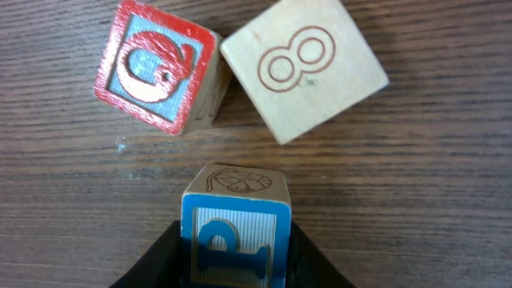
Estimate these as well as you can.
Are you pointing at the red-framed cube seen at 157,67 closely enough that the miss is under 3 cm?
no

